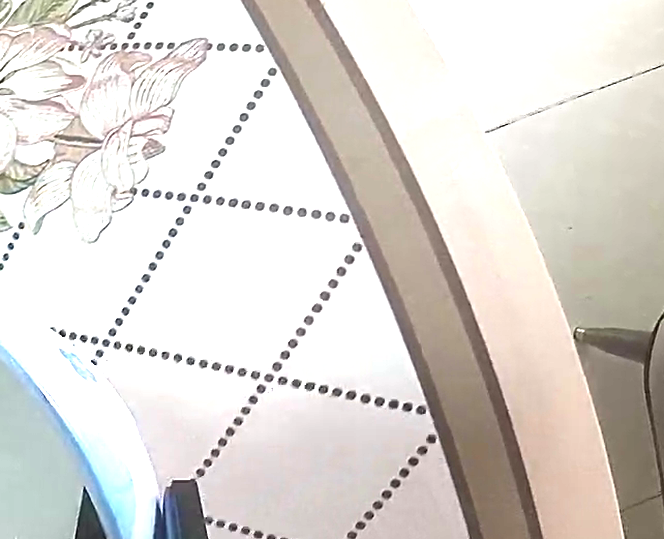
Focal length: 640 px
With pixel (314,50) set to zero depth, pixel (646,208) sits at 643 millimetres.
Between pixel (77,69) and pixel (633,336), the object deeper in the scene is pixel (633,336).
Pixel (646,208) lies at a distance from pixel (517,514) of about 789 millimetres.
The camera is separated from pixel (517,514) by 197 millimetres.
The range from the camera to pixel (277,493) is 208 millimetres.
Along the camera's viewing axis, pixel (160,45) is 218 millimetres out.
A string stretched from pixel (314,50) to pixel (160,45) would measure 57 millimetres.
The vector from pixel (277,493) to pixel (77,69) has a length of 173 millimetres.
